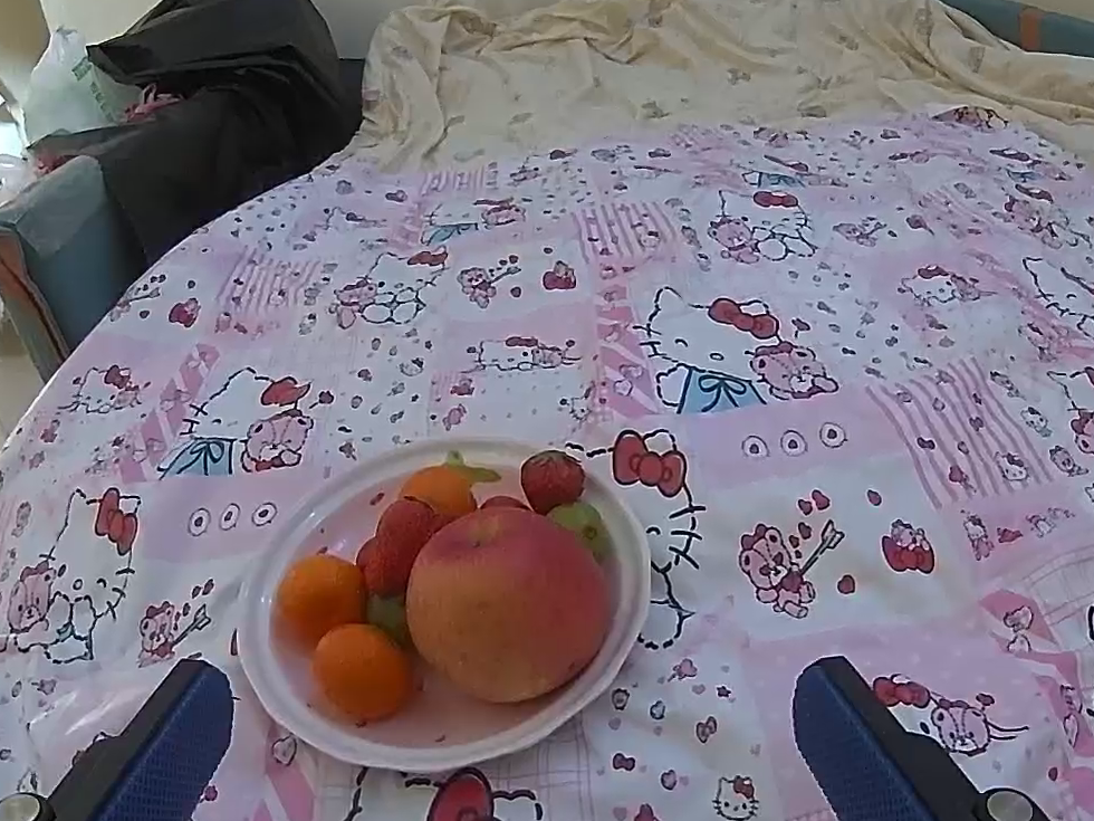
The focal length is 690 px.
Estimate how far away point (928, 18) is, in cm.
92.5
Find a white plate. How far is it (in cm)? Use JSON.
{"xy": [442, 732], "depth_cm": 27.6}
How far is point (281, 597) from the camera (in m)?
0.311
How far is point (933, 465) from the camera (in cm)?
30.9
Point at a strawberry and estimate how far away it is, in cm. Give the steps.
Position in the image: (405, 525)
Opposite edges: (369, 591), (420, 502)
Span in the image = √((420 - 369)² + (591 - 502)²) = 103 px
Actual span ≈ 4.8 cm
Depth = focal length × actual span / span in the image = 690 × 4.8 / 103 = 32.2 cm
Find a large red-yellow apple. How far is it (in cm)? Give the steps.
Position in the image: (511, 601)
Opposite edges: (419, 555), (594, 655)
Span in the image = √((594 - 419)² + (655 - 555)²) = 202 px
Actual span ≈ 8.1 cm
Depth = focal length × actual span / span in the image = 690 × 8.1 / 202 = 27.7 cm
